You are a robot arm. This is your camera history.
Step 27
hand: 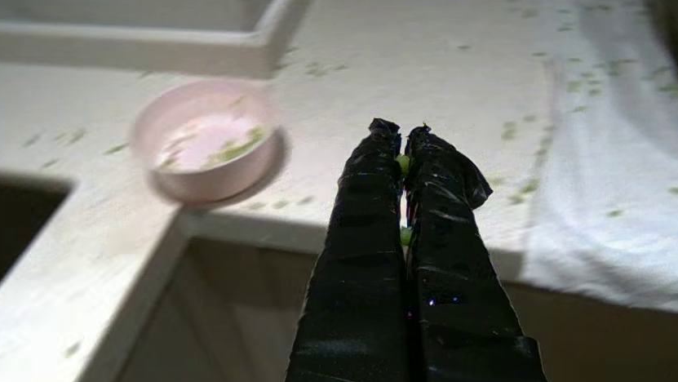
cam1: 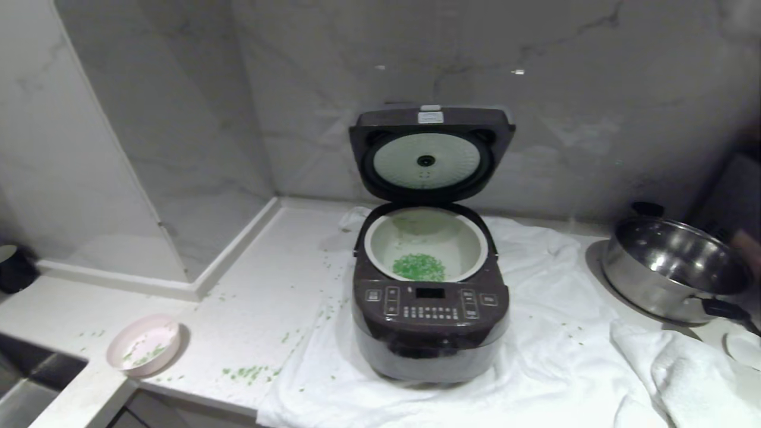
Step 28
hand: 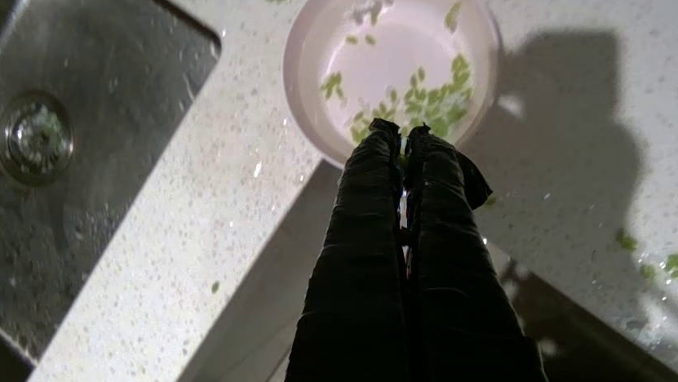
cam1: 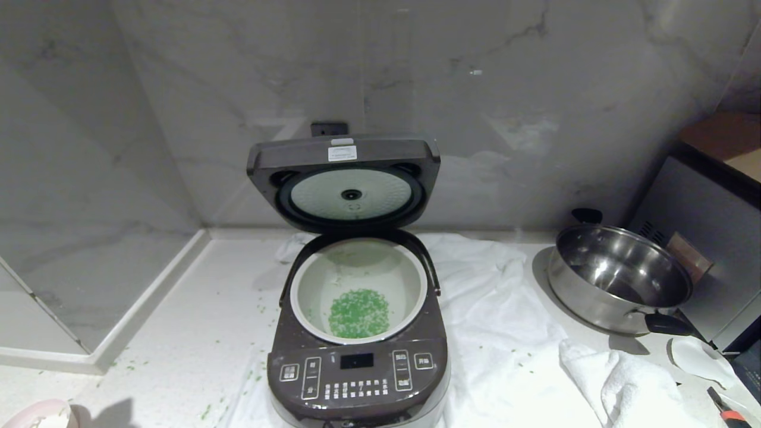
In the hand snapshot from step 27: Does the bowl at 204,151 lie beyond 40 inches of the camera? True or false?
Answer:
false
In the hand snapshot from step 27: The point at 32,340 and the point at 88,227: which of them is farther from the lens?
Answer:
the point at 88,227
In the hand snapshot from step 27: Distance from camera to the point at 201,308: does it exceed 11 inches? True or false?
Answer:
true
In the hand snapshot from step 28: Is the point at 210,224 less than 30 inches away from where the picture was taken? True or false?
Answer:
true
